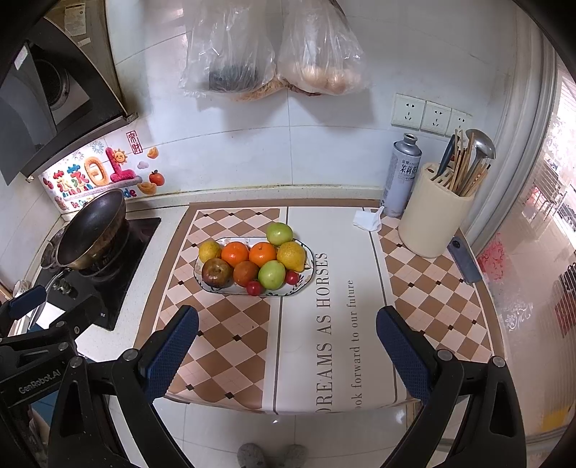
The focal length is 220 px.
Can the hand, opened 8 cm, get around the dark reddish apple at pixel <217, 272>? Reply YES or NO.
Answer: YES.
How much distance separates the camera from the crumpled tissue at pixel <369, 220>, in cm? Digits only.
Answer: 58.2
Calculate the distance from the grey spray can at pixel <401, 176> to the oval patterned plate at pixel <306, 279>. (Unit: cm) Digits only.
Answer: 35.7
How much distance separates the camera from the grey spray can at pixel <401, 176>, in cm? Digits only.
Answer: 49.8
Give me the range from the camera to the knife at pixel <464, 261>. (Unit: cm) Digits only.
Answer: 47.1
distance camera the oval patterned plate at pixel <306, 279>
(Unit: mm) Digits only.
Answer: 460
